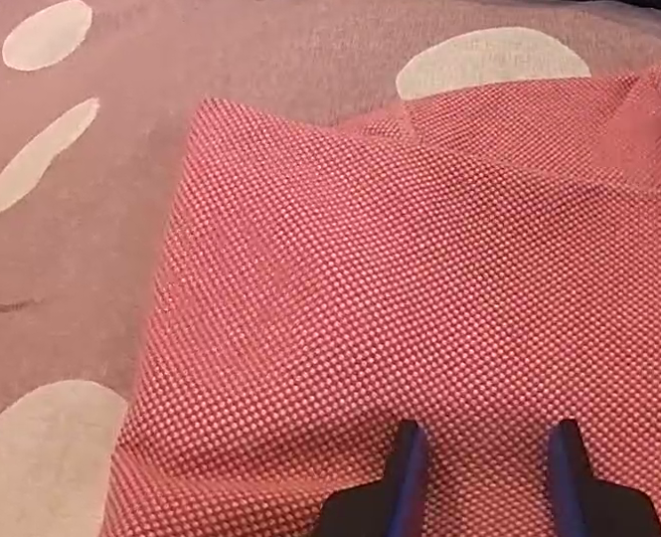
I want to know how far the spotted pink bedspread at x=30, y=279 is from the camera. (in cm) A rough figure will do. 17 cm
From the camera's point of view, is the small salmon-pink knit shirt at x=596, y=279 more than 7 cm away? Write 1 for yes and 0 for no. 1
how far away is the spot at x=276, y=479 from the camera in this shot
(in cm) A rough figure will do. 11 cm
